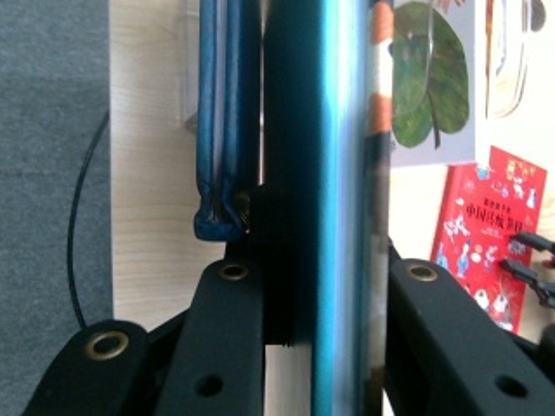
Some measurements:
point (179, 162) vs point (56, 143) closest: point (179, 162)
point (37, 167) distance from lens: 33 in
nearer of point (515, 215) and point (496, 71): point (496, 71)
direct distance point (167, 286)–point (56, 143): 27 in
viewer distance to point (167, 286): 13 in
